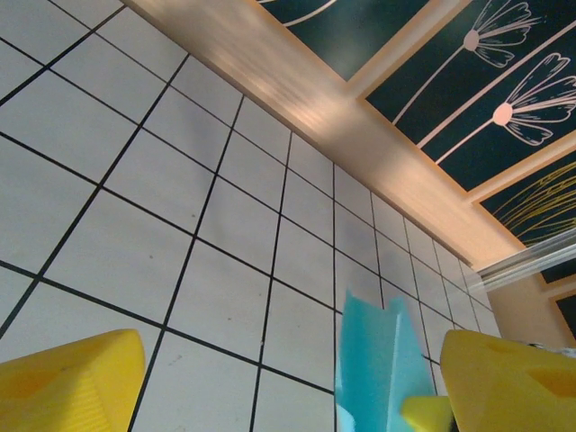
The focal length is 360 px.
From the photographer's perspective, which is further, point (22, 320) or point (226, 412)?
point (226, 412)

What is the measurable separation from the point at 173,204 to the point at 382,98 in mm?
401

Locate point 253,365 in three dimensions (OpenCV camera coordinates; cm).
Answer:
(-3.1, 13.8, 33.1)

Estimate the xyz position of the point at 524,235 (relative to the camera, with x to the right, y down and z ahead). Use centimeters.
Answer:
(53.9, 3.9, 80.0)

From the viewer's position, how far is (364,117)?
61.6 centimetres

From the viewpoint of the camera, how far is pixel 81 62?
1.254 feet

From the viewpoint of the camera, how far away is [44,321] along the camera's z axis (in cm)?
24.2

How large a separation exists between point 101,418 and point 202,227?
1.012ft

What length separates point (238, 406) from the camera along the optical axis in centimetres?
30.2

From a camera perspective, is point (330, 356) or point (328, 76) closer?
point (330, 356)

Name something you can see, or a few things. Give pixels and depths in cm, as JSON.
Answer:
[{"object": "white tiled worktop", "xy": [180, 225], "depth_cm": 35.8}, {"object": "pale wooden rail", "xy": [297, 81], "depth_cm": 57.6}, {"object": "light teal paper plane", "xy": [382, 360], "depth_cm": 26.8}]

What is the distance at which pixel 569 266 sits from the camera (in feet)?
2.565

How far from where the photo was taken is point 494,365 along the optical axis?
0.238ft

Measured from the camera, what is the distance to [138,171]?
0.358m

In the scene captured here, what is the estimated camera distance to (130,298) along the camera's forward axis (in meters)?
0.289

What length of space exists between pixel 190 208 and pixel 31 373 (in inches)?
12.38

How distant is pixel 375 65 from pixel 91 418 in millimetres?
584

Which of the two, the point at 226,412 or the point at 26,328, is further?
the point at 226,412
